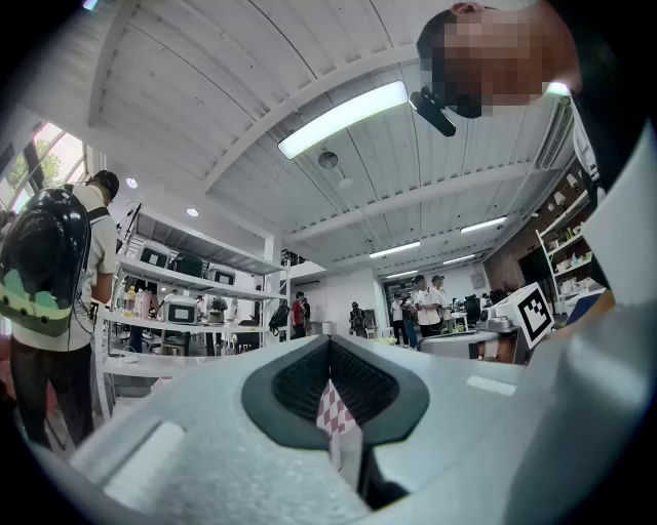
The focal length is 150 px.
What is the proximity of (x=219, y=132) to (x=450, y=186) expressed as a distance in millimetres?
3310

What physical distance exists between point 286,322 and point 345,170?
226.5 centimetres

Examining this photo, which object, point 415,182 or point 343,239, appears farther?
point 343,239

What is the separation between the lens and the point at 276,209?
2.652 meters

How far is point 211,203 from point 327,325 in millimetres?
5421

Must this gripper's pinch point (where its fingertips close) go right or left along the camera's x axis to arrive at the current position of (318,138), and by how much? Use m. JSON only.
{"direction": "left", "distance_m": 0.096}

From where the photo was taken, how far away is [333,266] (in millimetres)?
5093

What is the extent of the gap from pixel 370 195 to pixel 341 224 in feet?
2.512

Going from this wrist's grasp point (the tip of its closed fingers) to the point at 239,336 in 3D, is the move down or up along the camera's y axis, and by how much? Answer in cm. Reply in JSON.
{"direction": "down", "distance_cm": 131.9}

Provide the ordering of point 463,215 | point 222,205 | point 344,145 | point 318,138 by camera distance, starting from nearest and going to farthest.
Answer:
point 318,138, point 344,145, point 222,205, point 463,215

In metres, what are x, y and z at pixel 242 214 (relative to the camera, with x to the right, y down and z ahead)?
(-1.451, -0.784, 2.387)

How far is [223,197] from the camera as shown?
6.793 feet

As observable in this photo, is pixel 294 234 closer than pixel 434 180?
No

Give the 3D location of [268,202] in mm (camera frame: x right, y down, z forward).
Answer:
(-1020, -997, 2459)

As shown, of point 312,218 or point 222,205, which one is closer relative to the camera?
point 222,205

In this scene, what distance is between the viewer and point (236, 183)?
1.968 metres

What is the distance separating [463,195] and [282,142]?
10.767 ft

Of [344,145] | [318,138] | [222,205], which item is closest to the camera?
[318,138]

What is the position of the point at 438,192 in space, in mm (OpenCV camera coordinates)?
(1796, -1119, 2094)

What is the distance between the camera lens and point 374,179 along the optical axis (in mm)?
2159

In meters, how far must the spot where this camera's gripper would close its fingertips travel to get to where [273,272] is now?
2.512

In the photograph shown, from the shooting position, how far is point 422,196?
2.224m

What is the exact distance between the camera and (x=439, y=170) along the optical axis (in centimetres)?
189.4

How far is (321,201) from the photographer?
100.73 inches

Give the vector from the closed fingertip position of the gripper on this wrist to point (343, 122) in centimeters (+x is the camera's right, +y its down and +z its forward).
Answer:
(12.2, -125.0, 96.3)

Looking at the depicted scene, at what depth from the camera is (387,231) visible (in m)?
3.566

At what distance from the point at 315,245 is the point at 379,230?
1.671 m
